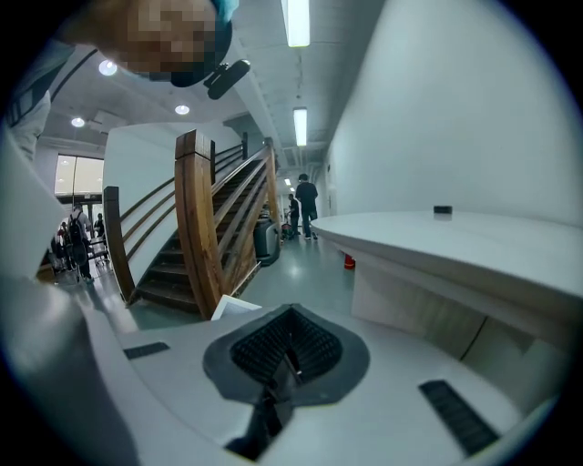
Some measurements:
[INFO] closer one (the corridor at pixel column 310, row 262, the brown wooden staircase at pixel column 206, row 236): the brown wooden staircase
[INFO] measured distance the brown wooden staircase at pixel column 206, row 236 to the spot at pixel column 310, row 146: 9.8 feet
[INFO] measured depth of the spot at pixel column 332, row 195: 9.1 feet
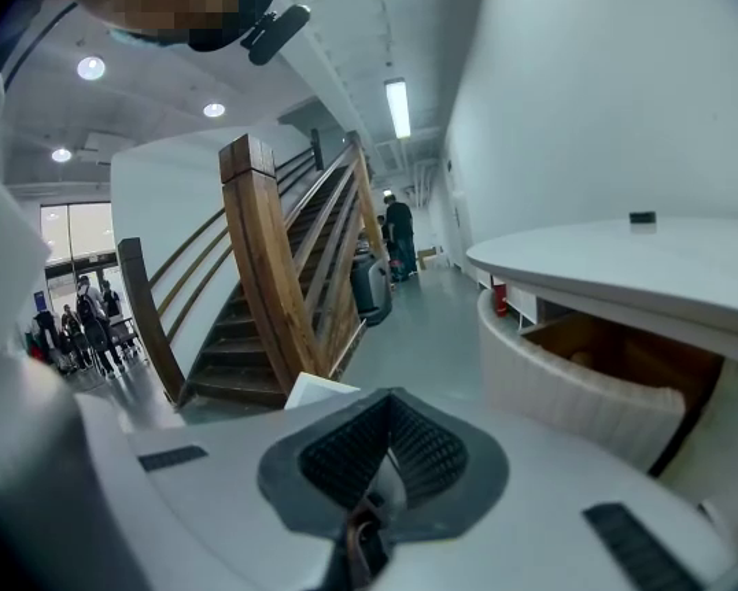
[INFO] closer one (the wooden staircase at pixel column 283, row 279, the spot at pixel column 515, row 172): the wooden staircase at pixel column 283, row 279
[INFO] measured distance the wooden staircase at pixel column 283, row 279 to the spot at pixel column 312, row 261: 2.2 feet
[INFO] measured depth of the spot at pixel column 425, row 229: 17.5 feet
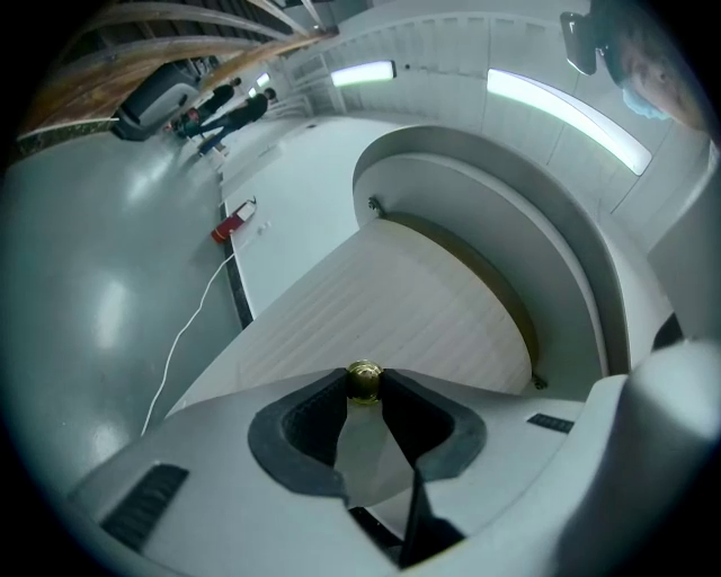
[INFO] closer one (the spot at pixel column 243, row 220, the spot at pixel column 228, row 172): the spot at pixel column 243, row 220
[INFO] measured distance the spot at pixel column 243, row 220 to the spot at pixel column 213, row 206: 2.6 feet
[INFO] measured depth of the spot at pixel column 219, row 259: 3.3 feet
